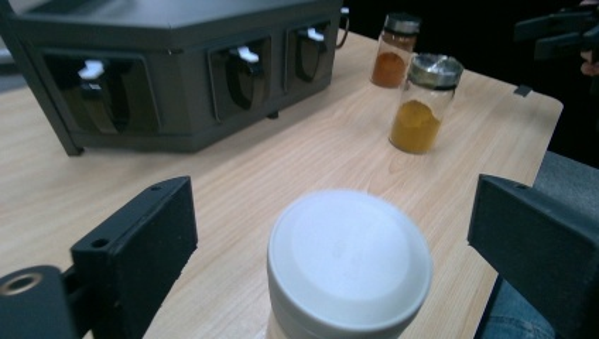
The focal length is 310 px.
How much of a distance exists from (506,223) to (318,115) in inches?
15.11

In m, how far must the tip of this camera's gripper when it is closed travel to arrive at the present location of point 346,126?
0.33

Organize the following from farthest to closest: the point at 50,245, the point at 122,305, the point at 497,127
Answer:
1. the point at 497,127
2. the point at 50,245
3. the point at 122,305

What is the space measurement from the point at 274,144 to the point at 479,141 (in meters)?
0.29

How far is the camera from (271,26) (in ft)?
1.15

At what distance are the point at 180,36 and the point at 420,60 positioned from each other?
0.26 m

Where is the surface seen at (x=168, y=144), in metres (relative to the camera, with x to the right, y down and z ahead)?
(-0.149, -0.029, 0.349)

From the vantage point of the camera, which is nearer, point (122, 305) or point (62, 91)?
point (122, 305)

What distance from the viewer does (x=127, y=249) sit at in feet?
0.21

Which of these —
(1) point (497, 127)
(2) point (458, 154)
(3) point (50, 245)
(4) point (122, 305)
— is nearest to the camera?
(4) point (122, 305)

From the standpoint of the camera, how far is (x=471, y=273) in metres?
0.27

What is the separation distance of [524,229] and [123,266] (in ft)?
0.31

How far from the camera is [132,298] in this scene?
0.07m

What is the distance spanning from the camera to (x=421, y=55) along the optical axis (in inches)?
14.20

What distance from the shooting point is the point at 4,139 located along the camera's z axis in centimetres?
36.2

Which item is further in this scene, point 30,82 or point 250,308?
point 30,82

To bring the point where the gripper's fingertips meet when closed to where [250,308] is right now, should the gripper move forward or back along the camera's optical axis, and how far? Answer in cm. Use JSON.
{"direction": "forward", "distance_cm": 11.8}

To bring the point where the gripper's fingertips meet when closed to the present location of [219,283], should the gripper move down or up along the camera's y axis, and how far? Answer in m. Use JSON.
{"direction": "down", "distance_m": 0.083}

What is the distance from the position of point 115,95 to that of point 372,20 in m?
0.95

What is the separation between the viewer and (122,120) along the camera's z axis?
1.025ft

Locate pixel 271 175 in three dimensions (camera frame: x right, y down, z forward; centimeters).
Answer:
(-3.1, 0.6, 34.6)

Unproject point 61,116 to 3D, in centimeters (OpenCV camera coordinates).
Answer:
(-24.6, -5.5, 31.5)

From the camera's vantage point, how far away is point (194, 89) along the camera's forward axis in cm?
31.2

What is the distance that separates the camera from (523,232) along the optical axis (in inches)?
3.06

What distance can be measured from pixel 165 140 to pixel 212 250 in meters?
0.15

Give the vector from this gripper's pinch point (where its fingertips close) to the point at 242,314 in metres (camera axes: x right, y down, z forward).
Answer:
(-0.052, 0.100, 0.114)

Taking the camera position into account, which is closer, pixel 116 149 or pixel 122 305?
pixel 122 305
